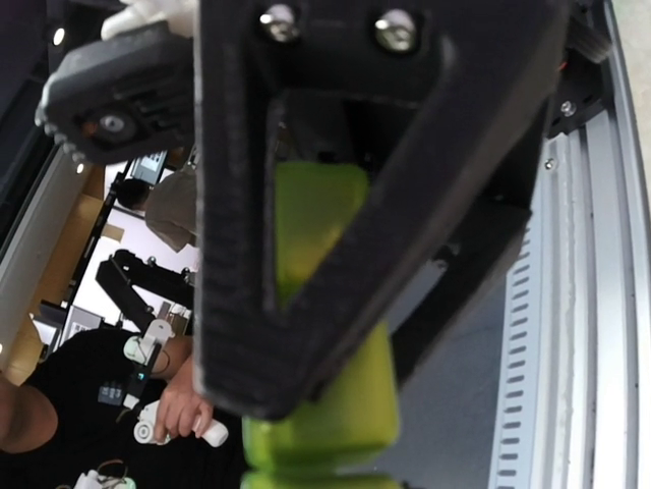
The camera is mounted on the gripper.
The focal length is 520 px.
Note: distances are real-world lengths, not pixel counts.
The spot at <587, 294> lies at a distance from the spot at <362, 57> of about 11.6 inches.
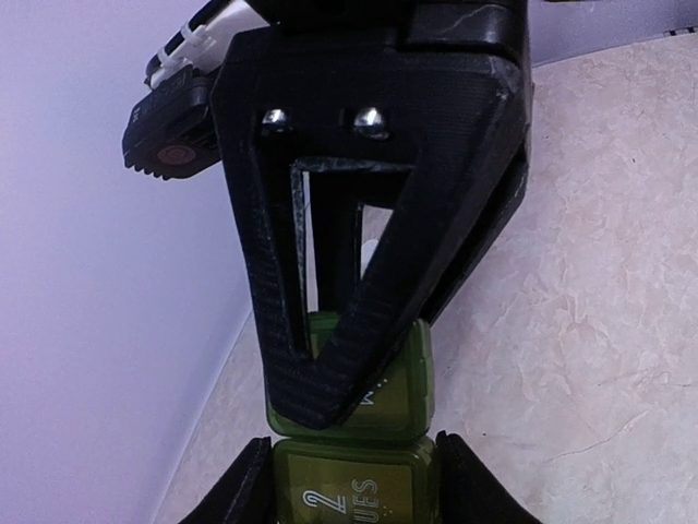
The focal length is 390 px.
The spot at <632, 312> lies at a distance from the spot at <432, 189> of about 10.2 inches.
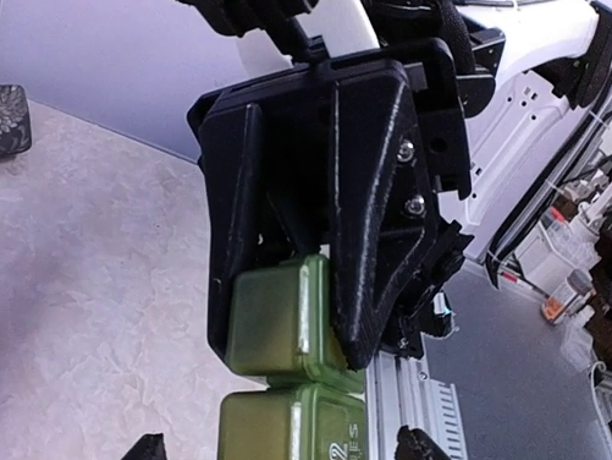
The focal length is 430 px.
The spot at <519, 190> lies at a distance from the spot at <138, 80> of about 26.9 inches.
